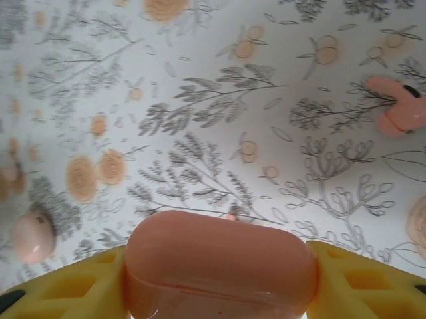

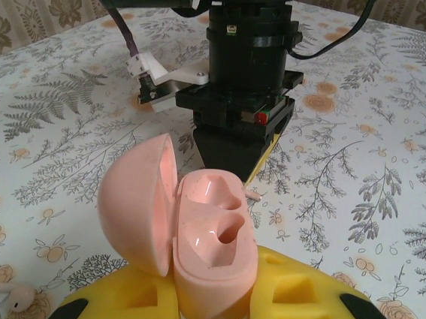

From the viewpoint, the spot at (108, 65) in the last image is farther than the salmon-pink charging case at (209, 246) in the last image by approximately 35.7 centimeters.
